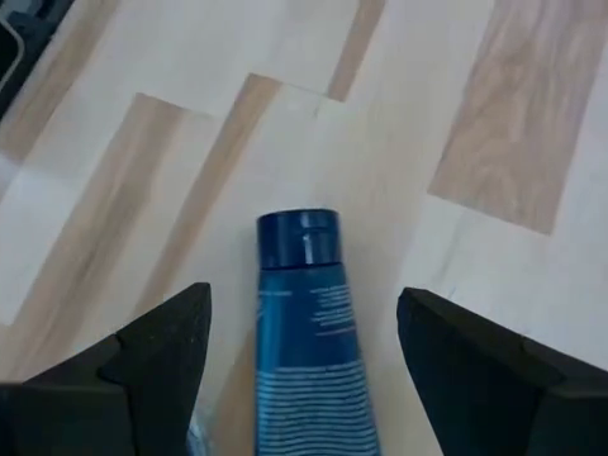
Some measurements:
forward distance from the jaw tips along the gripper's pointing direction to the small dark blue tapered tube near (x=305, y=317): 1.3 centimeters
